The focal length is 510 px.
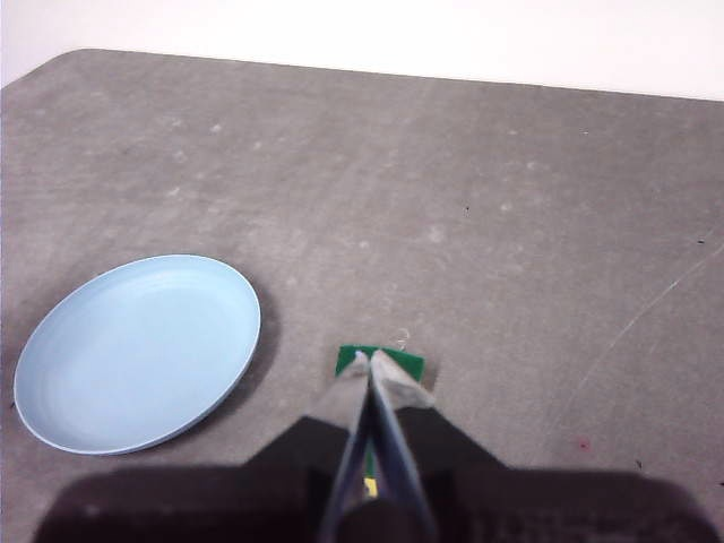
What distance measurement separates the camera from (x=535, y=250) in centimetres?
51.1

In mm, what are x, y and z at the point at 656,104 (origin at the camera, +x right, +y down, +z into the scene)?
(381, -221, 683)

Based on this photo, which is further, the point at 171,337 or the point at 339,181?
the point at 339,181

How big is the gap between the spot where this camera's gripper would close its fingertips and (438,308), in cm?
34.1

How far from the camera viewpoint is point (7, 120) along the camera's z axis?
77.8 cm

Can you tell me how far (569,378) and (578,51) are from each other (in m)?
0.497

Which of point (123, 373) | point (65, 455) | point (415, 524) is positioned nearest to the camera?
point (415, 524)

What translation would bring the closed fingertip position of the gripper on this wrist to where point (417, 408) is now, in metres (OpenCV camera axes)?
(0.009, 0.001, -0.034)

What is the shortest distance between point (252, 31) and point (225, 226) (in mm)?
432

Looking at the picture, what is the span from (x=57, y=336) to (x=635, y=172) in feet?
2.025

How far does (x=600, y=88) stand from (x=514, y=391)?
1.704ft

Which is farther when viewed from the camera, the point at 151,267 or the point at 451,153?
the point at 451,153

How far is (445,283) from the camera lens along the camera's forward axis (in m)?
0.490

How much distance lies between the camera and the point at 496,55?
739 millimetres

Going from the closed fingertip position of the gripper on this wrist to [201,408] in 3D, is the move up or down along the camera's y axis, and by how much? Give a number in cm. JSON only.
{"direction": "down", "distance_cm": 8.3}

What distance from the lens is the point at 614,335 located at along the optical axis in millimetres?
435

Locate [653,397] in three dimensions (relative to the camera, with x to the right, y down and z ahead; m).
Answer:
(0.216, 0.098, 0.393)

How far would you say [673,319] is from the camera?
44.1 centimetres

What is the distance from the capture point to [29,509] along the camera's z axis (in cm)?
36.7

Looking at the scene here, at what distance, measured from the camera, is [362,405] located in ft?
0.341

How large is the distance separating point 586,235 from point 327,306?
0.891 feet

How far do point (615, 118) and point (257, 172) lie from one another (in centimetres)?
46.8

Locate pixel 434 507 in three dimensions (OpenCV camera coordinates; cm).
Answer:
(0.8, 3.1, 6.6)

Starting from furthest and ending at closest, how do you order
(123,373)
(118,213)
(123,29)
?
(123,29) → (118,213) → (123,373)

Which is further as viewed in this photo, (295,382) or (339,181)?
(339,181)

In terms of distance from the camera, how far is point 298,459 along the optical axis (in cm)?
8.0

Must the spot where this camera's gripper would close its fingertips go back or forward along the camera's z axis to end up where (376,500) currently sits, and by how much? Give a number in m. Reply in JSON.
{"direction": "back", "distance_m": 0.037}
